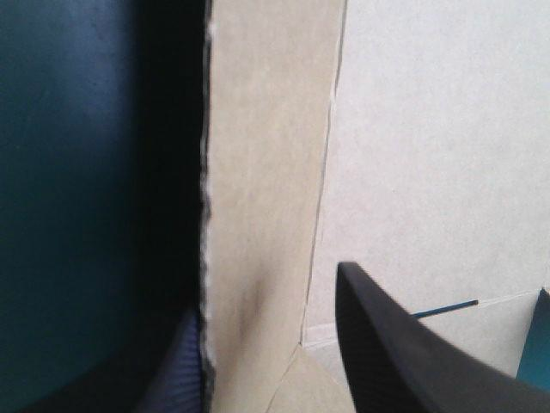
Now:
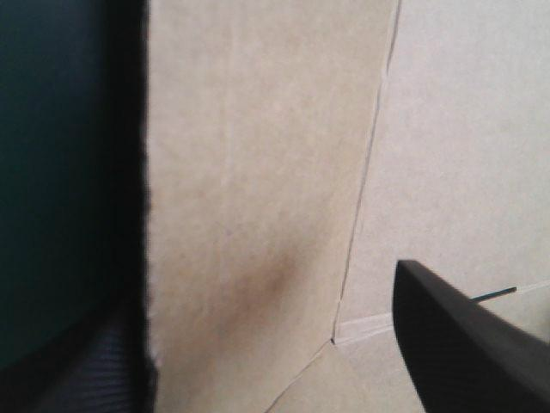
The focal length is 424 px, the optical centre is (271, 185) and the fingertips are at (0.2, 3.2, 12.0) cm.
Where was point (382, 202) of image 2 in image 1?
[340, 212]
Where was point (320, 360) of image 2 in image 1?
[295, 363]
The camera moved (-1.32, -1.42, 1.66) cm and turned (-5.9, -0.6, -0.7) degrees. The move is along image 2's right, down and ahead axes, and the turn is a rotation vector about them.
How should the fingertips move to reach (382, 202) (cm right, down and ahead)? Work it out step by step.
Same point in image 1: (340, 212)
Lens distortion: small
Corrected for the turn = (340, 212) rotated by (5.9, 0.6, 0.7) degrees = (344, 169)
Disparity in x = 344 - 382 = -38 px
Pixels from centre = 344 - 271 = 73 px
Depth = (focal length × move right - pixels from centre × move ahead) / disparity = (424 × (-1.32) - 73 × 1.66) / (-38) = (-559.68 - 121.18) / (-38) = -680.86 / (-38) = 17.9 cm
Right of the camera = (x - centre x) × depth / focal length = (382 - 271) × 17.9 / 424 = 4.7 cm
Down from the camera = (y - centre y) × depth / focal length = (202 - 185) × 17.9 / 424 = 0.7 cm
Offset = (right, down, depth) - fingertips = (4.7, 0.7, 17.9) - (0.2, 3.2, 12.0) = (4.5, -2.5, 5.9) cm
Between the fingers? no
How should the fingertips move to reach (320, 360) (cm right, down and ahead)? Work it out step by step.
Same point in image 1: (295, 363)
Lens distortion: small
Corrected for the turn = (295, 363) rotated by (5.9, 0.6, 0.7) degrees = (297, 314)
Disparity in y = 314 - 360 = -46 px
Pixels from centre = 314 - 185 = 129 px
Depth = (focal length × move down - pixels from centre × move ahead) / disparity = (424 × (-1.42) - 129 × 1.66) / (-46) = (-602.08 - 214.14) / (-46) = -816.22 / (-46) = 17.7 cm
Right of the camera = (x - centre x) × depth / focal length = (320 - 271) × 17.7 / 424 = 2.0 cm
Down from the camera = (y - centre y) × depth / focal length = (360 - 185) × 17.7 / 424 = 7.3 cm
Offset = (right, down, depth) - fingertips = (2.0, 7.3, 17.7) - (0.2, 3.2, 12.0) = (1.8, 4.1, 5.7) cm
Between the fingers? no
